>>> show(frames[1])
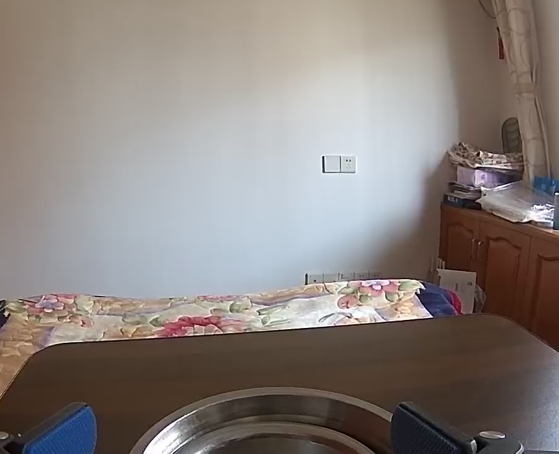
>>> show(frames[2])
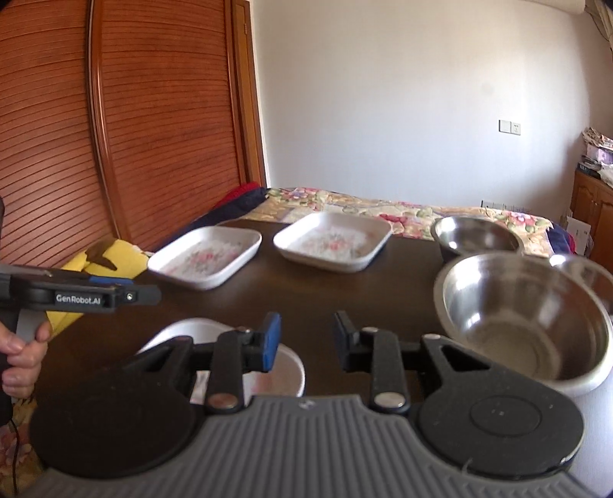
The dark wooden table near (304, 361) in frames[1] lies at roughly 0.50 m from the camera.
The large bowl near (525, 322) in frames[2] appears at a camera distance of 0.22 m.
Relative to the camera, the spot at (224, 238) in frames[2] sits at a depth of 0.43 m.
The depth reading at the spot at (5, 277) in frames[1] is 2.04 m.
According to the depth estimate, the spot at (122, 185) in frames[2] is 0.74 m from the camera.
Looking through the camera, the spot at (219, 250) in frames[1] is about 2.22 m away.
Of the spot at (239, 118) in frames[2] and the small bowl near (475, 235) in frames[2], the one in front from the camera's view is the small bowl near (475, 235) in frames[2].
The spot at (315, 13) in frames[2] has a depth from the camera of 1.58 m.
